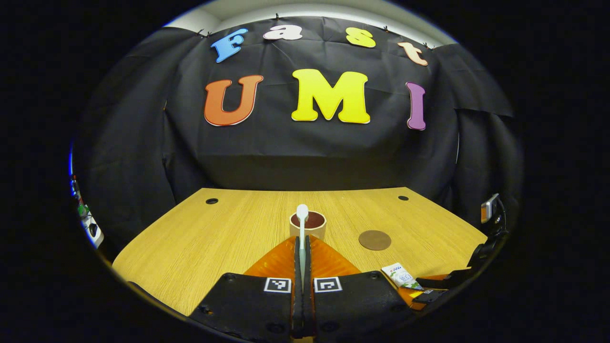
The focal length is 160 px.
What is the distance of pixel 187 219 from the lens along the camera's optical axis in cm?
35.7

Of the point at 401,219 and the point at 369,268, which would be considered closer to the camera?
the point at 369,268

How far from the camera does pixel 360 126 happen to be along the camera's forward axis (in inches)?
22.88

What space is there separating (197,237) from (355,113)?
743 millimetres

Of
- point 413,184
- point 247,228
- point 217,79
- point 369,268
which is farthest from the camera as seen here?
point 413,184

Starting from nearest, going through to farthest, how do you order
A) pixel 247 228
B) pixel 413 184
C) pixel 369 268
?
pixel 369 268 < pixel 247 228 < pixel 413 184

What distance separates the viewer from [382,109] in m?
0.56

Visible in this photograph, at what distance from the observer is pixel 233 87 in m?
0.53

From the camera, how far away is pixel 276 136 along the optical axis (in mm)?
589

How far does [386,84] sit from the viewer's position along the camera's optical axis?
0.53 metres

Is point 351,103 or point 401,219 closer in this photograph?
point 401,219

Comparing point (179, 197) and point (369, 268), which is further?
point (179, 197)

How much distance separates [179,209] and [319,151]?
601 millimetres

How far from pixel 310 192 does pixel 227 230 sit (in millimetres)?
378

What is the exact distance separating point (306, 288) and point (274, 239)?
0.972ft

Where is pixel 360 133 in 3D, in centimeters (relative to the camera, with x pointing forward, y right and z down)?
(58.7, 24.4, -20.1)

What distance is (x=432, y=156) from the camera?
576 mm

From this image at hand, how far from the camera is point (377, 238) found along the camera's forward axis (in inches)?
12.58

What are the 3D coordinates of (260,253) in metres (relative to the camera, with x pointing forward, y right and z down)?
(0.282, -0.092, 0.192)

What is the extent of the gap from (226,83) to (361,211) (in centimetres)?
83.3

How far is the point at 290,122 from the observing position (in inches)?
22.90

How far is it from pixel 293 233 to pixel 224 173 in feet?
1.62

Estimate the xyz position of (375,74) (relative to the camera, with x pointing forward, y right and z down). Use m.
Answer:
(0.518, 0.351, -0.555)
